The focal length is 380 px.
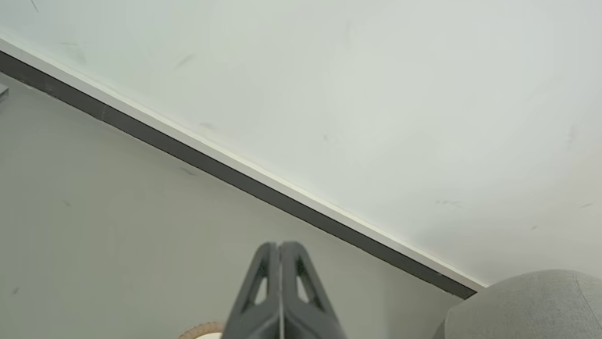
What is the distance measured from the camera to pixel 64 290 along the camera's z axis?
0.479m

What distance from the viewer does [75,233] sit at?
549 mm

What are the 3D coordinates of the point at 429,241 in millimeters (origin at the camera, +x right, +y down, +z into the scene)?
(293, 166, 876)

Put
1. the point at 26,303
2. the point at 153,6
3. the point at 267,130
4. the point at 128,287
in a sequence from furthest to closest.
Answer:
the point at 267,130 > the point at 153,6 > the point at 128,287 > the point at 26,303

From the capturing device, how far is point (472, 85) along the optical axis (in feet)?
2.202

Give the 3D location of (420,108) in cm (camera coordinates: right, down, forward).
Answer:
(20.7, -10.4, 70.0)

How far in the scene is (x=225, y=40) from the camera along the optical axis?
0.652 m

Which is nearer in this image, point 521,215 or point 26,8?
point 26,8

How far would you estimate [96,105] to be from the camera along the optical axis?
0.724 metres

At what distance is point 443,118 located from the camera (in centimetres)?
70.7

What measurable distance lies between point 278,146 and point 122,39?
1.080 ft

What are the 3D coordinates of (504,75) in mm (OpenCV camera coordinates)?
(326, -149, 658)

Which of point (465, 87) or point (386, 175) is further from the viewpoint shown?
point (386, 175)

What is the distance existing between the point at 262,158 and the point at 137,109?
0.256 metres

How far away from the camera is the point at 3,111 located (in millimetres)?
637

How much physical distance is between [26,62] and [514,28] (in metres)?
0.812

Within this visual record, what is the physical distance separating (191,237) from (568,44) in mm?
677

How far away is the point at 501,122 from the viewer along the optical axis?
704 millimetres

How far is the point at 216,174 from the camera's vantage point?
31.56 inches

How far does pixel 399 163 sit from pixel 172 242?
0.451 meters

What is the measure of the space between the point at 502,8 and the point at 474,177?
0.995 ft

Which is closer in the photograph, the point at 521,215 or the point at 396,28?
the point at 396,28

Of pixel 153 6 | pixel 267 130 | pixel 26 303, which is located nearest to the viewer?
pixel 26 303
